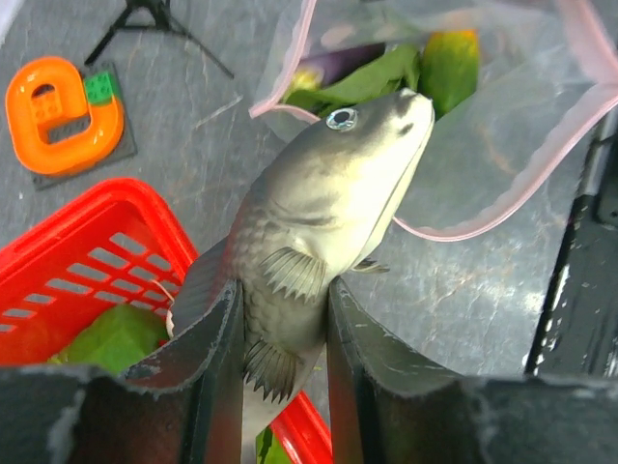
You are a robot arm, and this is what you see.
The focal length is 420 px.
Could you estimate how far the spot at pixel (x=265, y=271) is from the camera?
131 mm

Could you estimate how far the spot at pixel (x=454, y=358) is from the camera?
409 mm

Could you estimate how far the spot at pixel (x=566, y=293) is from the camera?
411 mm

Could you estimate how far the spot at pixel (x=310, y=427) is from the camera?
188 mm

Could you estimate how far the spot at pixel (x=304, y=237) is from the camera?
133 mm

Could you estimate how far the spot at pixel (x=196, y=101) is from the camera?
480 mm

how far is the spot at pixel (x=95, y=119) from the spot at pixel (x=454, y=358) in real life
458 mm

